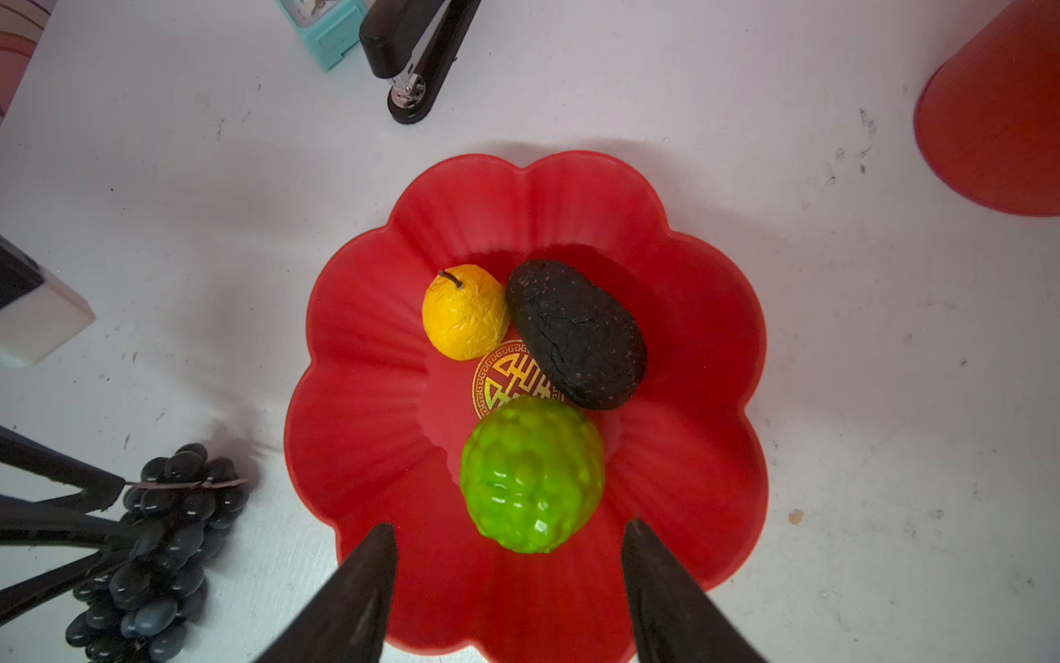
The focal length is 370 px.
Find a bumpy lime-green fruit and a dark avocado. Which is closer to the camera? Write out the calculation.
Bumpy lime-green fruit: pixel (531, 461), depth ≈ 16.1 cm
Dark avocado: pixel (583, 339), depth ≈ 18.1 cm
Depths: 16.1 < 18.1
Closer: bumpy lime-green fruit
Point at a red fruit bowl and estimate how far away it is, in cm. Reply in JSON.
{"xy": [388, 406], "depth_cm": 24.6}
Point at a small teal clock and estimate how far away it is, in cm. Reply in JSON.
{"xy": [340, 31], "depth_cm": 30.5}
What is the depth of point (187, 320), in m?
0.307
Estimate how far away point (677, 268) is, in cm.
19.4
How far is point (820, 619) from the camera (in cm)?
18.8
